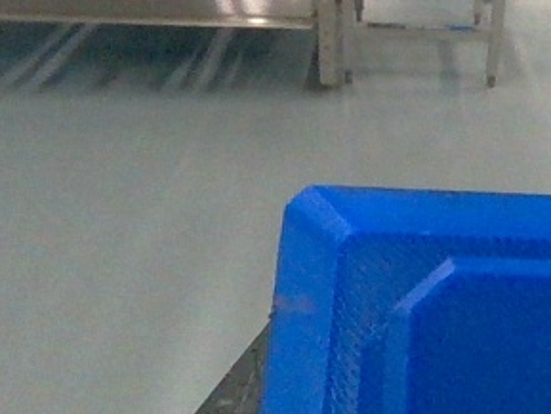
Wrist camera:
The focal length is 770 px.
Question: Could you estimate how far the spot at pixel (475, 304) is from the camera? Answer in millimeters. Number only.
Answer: 64

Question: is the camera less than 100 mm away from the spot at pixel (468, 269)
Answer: Yes

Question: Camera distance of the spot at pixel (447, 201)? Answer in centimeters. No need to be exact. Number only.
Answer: 7

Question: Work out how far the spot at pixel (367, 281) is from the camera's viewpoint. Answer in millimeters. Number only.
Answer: 66

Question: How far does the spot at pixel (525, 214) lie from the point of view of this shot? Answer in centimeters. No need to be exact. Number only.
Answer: 7

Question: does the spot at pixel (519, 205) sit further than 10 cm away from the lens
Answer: No

